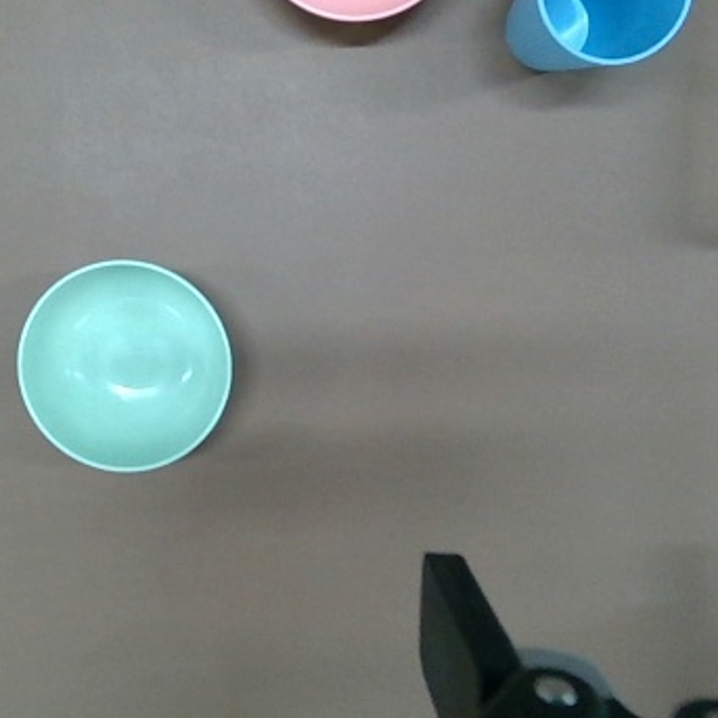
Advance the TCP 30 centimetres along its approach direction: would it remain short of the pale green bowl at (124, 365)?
Yes

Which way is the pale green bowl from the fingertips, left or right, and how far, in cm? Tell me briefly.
Around 6.7 centimetres left.

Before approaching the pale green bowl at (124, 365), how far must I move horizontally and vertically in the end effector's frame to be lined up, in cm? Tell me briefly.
Move 6.7 centimetres left and 4.7 centimetres down.

